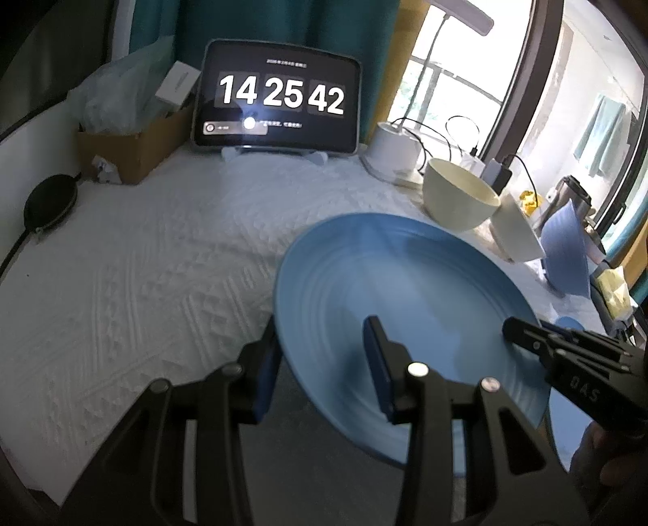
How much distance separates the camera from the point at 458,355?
13.8 centimetres

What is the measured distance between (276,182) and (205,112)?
14.9 centimetres

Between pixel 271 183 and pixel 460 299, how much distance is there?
23.0 centimetres

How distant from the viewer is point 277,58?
0.268m

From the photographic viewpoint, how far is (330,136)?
339mm

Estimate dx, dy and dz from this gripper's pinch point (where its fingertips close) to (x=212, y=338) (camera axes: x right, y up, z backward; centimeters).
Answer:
(-6.9, -1.4, -1.0)

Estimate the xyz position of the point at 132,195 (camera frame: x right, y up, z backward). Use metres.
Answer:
(-0.212, 0.074, -0.210)

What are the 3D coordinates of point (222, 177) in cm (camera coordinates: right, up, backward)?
(-11.7, 9.8, -26.3)

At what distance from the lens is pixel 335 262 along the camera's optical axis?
6.26 inches

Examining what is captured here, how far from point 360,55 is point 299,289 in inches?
15.38

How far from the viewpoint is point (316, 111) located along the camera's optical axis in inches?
12.53

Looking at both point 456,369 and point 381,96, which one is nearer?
point 456,369

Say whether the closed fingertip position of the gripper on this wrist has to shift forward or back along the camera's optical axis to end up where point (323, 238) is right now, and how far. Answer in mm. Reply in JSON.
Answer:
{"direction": "forward", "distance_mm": 30}

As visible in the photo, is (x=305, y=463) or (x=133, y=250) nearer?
(x=305, y=463)

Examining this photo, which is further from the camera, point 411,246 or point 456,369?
point 411,246

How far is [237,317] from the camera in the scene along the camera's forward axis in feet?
0.510

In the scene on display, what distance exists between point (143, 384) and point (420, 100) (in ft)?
7.086

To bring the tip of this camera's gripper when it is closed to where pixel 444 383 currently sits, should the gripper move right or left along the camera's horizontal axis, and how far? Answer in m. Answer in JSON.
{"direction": "right", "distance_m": 0.041}

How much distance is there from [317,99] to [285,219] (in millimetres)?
214

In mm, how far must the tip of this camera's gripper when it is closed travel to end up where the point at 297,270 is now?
33

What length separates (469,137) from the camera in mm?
1755

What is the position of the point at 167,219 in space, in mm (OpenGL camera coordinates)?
(-146, 39, -199)

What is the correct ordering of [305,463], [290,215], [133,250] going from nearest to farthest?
[305,463] → [133,250] → [290,215]

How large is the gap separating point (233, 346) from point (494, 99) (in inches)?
98.99

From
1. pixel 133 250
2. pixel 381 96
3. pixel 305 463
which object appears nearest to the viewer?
pixel 305 463

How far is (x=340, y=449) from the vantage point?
11.1 cm

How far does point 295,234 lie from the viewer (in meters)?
0.225
